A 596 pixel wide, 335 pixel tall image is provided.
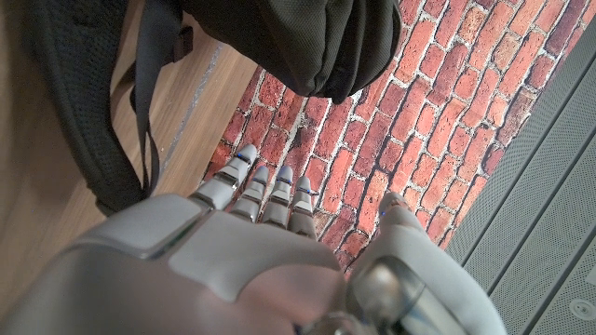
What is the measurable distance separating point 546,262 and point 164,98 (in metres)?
1.62

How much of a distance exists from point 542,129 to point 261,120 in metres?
1.73

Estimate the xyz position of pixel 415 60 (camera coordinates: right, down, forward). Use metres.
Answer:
(0.343, -0.316, 0.621)

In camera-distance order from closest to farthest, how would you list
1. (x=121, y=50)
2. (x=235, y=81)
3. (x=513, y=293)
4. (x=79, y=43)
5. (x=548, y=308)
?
(x=79, y=43) → (x=121, y=50) → (x=235, y=81) → (x=548, y=308) → (x=513, y=293)

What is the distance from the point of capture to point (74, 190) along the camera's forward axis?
192 millimetres

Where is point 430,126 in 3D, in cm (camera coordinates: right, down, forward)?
(40.9, -14.2, 65.4)

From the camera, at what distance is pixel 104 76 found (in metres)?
0.14

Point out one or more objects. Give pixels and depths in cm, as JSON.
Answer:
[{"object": "backpack strap", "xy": [88, 121], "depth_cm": 12.9}]

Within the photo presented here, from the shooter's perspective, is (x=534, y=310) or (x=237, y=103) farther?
(x=534, y=310)

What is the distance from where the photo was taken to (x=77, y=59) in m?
0.12

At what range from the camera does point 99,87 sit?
138mm

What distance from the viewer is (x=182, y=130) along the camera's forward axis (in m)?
0.34

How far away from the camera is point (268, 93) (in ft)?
1.87

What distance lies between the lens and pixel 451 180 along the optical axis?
2.245 feet

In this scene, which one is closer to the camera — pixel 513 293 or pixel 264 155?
pixel 264 155

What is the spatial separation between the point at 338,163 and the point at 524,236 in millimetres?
1259

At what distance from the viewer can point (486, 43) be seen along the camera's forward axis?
63.7 cm

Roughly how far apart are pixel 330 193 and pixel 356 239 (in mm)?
169
